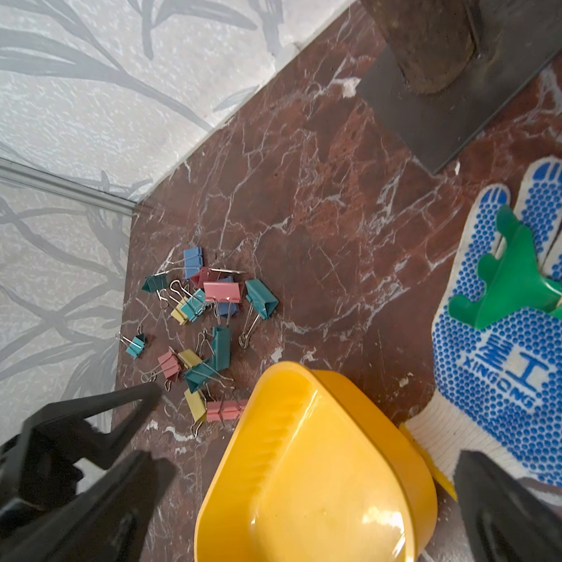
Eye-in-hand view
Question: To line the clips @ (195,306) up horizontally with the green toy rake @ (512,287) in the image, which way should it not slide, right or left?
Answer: left

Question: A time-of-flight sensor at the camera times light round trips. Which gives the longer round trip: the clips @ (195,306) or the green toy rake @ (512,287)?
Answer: the clips

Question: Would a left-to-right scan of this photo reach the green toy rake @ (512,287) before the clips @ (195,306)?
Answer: no

